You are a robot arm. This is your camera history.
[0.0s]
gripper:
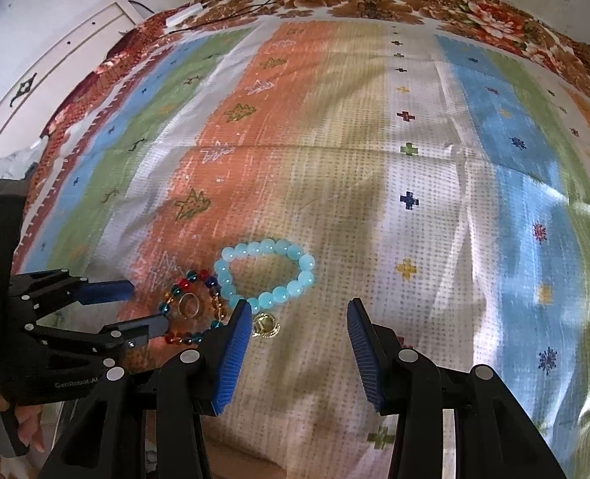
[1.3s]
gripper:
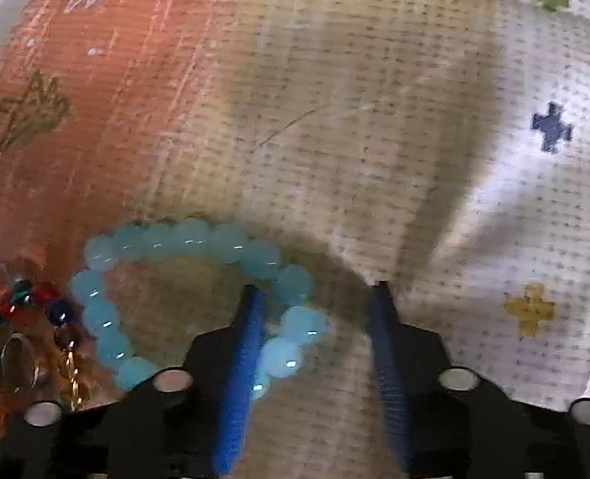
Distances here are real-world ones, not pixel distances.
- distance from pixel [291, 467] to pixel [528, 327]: 8 centimeters
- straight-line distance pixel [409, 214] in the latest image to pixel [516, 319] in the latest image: 4 centimeters
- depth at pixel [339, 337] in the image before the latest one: 16 centimeters
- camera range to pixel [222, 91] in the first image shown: 32 centimeters
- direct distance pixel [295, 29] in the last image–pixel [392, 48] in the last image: 3 centimeters
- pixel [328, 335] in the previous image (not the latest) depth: 16 centimeters
